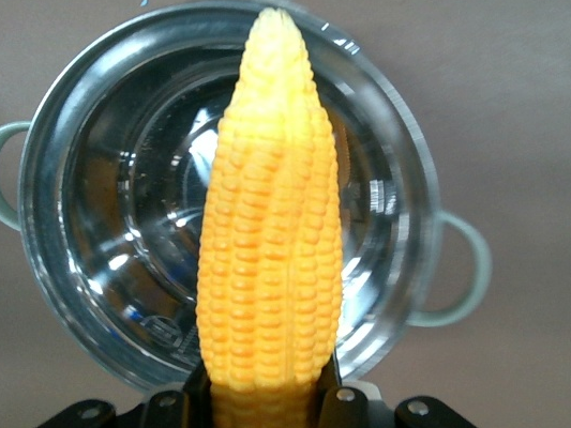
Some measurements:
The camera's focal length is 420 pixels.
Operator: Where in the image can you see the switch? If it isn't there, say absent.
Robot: absent
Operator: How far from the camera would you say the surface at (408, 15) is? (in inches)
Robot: 12.5 in
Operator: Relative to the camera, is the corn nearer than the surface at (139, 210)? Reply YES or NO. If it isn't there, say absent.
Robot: YES
